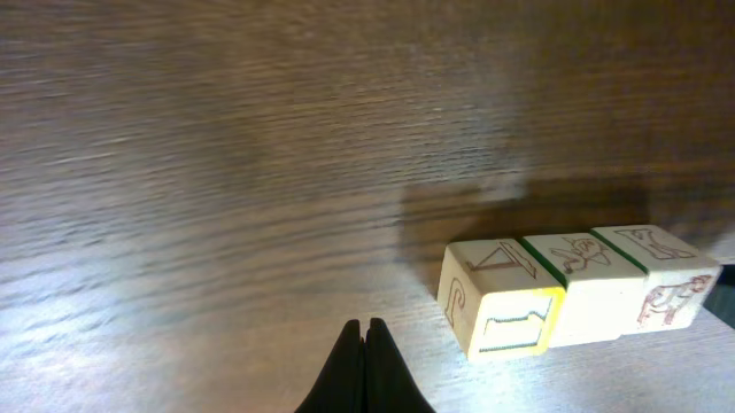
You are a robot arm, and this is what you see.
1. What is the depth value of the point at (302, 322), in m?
Roughly 0.145 metres from the viewpoint.
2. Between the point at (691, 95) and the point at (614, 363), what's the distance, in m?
Somewhere around 0.139 metres.
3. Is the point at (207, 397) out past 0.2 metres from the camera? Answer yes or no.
No.
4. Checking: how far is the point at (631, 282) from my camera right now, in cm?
12.3 centimetres, roughly.
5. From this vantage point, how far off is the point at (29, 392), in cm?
It's 13.6 centimetres away.
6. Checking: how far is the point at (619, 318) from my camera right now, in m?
It's about 0.130 metres away.
